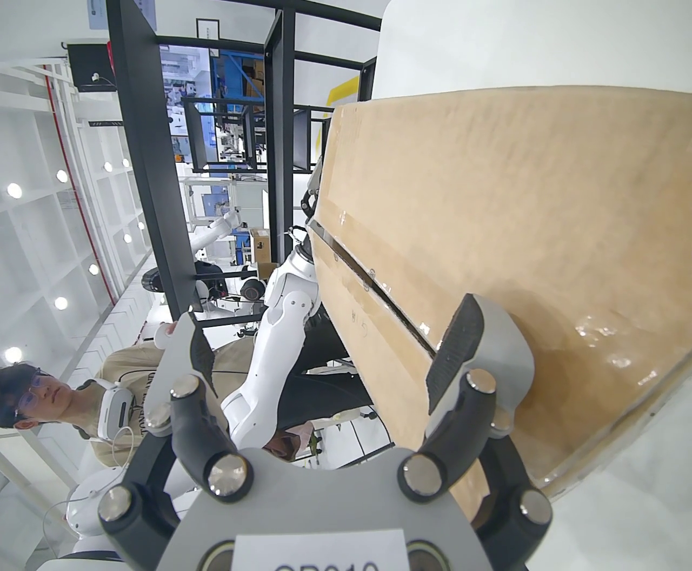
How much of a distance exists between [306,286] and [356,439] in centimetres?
170.3

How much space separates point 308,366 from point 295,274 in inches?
20.57

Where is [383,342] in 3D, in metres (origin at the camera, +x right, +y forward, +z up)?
(0.031, 0.196, -0.046)

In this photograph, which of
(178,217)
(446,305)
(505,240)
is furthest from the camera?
(178,217)

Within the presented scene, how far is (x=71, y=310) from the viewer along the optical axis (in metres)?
3.79

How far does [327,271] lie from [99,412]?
3.062 feet

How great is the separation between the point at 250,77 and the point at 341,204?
11.385ft

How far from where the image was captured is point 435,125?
0.13 meters

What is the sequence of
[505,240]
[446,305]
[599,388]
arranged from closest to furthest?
1. [599,388]
2. [505,240]
3. [446,305]

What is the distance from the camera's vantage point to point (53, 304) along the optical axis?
11.522ft

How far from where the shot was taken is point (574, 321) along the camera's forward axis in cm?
7.5

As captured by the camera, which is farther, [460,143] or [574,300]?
[460,143]

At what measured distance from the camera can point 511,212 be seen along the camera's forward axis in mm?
93

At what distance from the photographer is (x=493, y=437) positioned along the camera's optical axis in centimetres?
7.4

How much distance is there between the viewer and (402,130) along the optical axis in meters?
0.15

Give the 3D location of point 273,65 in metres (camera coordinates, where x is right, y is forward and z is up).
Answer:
(-0.189, 0.710, 0.606)

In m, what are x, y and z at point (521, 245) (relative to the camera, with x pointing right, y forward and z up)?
(0.064, 0.090, 0.012)

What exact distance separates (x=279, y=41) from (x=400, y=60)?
383mm

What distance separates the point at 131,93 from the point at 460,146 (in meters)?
0.70

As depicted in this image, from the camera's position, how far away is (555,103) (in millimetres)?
79

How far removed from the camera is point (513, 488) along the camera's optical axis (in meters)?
0.06

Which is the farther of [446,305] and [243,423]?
[243,423]
